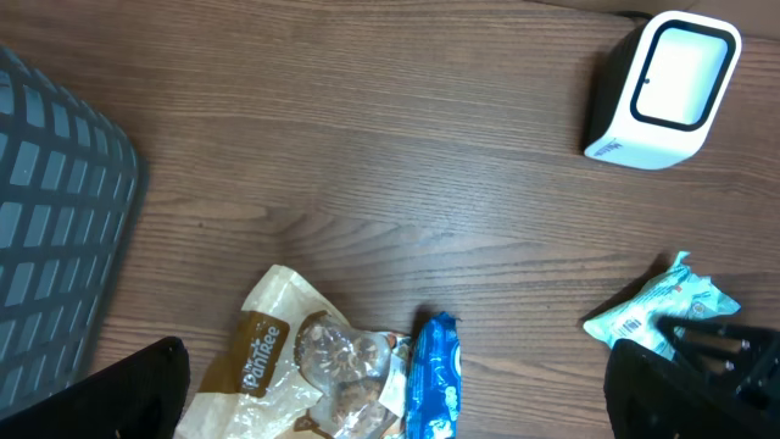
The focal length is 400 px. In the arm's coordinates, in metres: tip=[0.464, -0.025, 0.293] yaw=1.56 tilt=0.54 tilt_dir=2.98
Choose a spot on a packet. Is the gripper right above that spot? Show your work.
Packet: pixel (678, 294)
Going straight down, the gripper lands at: (365, 277)
Error right in the image ~ 0.299 m
Error up in the image ~ -0.014 m
Image right, in the arm's axes = (cos(yaw), sin(yaw)) = (cos(1.56), sin(1.56)) = (0.011, 1.000)
Image up, in the arm's axes = (-sin(yaw), cos(yaw)) = (-1.000, 0.011)
Move = error right * image right + error up * image up = 0.299 * (0.011, 1.000) + (-0.014) * (-1.000, 0.011) = (0.017, 0.299) m
Target = tip + move = (0.464, -0.025) + (0.017, 0.299) = (0.481, 0.274) m
Length of the move = sqrt(0.017**2 + 0.299**2) = 0.299 m
Lined up (within 0.02 m)? 0.299 >= 0.02, so no
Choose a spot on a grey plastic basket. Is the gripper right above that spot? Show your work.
Grey plastic basket: pixel (71, 165)
Going straight down, the gripper lands at: (365, 277)
Error right in the image ~ -0.204 m
Error up in the image ~ 0.084 m
Image right, in the arm's axes = (cos(yaw), sin(yaw)) = (cos(1.56), sin(1.56)) = (0.011, 1.000)
Image up, in the arm's axes = (-sin(yaw), cos(yaw)) = (-1.000, 0.011)
Move = error right * image right + error up * image up = -0.204 * (0.011, 1.000) + 0.084 * (-1.000, 0.011) = (-0.086, -0.203) m
Target = tip + move = (0.464, -0.025) + (-0.086, -0.203) = (0.378, -0.228) m
Length of the move = sqrt((-0.086)**2 + (-0.203)**2) = 0.220 m
Lined up (within 0.02 m)? 0.220 >= 0.02, so no
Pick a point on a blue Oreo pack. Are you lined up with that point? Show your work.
Blue Oreo pack: pixel (434, 376)
Going straight down, the gripper lands at: (365, 277)
Error right in the image ~ 0.061 m
Error up in the image ~ -0.084 m
Image right, in the arm's axes = (cos(yaw), sin(yaw)) = (cos(1.56), sin(1.56)) = (0.011, 1.000)
Image up, in the arm's axes = (-sin(yaw), cos(yaw)) = (-1.000, 0.011)
Move = error right * image right + error up * image up = 0.061 * (0.011, 1.000) + (-0.084) * (-1.000, 0.011) = (0.085, 0.060) m
Target = tip + move = (0.464, -0.025) + (0.085, 0.060) = (0.549, 0.035) m
Length of the move = sqrt(0.085**2 + 0.060**2) = 0.104 m
Lined up (within 0.02 m)? 0.104 >= 0.02, so no
